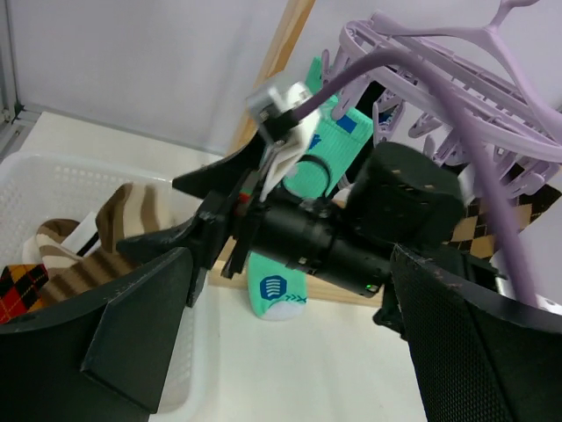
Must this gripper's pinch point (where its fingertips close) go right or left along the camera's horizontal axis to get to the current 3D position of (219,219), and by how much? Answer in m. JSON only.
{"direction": "left", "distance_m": 0.040}

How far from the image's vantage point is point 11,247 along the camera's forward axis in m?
0.439

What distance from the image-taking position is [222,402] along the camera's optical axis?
0.451m

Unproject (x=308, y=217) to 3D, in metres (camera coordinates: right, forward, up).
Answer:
(0.017, 0.257, -0.005)

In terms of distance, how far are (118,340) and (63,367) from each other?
0.021m

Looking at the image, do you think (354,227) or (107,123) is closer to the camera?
(354,227)

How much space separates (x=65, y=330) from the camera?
69 millimetres

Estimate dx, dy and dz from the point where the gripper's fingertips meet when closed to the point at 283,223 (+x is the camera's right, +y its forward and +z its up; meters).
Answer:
(-0.003, 0.104, 0.010)

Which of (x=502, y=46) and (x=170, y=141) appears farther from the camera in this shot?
(x=170, y=141)

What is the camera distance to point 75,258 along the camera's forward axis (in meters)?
0.473

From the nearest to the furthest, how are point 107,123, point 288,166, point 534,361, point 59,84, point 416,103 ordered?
1. point 534,361
2. point 288,166
3. point 416,103
4. point 59,84
5. point 107,123

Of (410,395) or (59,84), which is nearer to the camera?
(410,395)

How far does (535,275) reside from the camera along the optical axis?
2.801ft

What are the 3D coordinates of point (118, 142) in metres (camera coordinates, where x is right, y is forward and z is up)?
(-0.336, 0.687, 0.138)

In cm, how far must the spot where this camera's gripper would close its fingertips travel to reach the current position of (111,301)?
7.7

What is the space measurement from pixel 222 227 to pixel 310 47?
571mm

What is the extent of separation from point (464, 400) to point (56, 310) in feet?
0.337

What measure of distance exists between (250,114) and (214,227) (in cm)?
7.2

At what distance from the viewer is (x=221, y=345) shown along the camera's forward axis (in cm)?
50.2

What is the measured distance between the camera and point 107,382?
0.275 feet

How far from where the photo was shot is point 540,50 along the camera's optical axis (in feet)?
2.274

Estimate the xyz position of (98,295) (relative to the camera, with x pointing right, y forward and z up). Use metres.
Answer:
(-0.050, 0.092, -0.023)

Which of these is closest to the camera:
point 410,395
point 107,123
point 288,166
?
point 288,166

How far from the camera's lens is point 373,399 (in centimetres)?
54.5

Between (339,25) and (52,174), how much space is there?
0.550m

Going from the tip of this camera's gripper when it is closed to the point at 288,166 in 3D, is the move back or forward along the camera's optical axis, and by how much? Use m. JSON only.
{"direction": "forward", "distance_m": 0.078}
